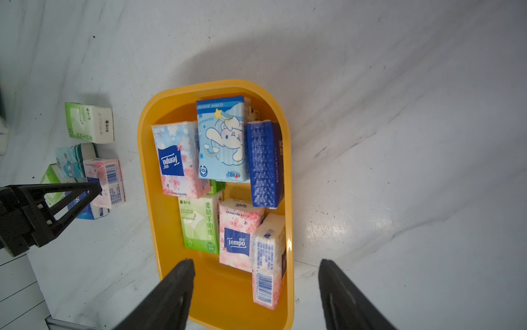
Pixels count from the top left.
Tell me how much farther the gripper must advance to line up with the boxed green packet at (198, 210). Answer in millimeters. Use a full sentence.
The approach depth from the fingertips to the boxed green packet at (198, 210) is about 118 millimeters.

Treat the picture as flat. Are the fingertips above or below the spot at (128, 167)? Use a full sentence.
In the picture, the fingertips are below the spot at (128, 167).

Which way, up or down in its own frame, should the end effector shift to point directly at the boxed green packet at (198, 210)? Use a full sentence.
To aim directly at the boxed green packet at (198, 210), the end effector must shift, in its own frame, down.

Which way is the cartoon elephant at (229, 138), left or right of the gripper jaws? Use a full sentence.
Relative to my fingers, the cartoon elephant at (229, 138) is on my left.

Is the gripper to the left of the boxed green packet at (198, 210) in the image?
No

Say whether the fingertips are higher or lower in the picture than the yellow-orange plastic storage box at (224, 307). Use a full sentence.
In the picture, the fingertips appear higher than the yellow-orange plastic storage box at (224, 307).

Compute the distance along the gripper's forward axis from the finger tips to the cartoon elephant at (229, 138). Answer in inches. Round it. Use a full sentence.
Looking down the gripper's axis, the fingertips are behind the cartoon elephant at (229, 138) by 4 inches.

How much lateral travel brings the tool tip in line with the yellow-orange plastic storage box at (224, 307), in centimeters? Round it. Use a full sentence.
Centering the tool tip on the yellow-orange plastic storage box at (224, 307) calls for a sideways translation of 4 centimeters to the left.

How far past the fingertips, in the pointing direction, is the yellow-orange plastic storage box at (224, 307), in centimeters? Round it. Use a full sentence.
Along the tool axis, the yellow-orange plastic storage box at (224, 307) sits beyond the tool tip by 7 centimeters.

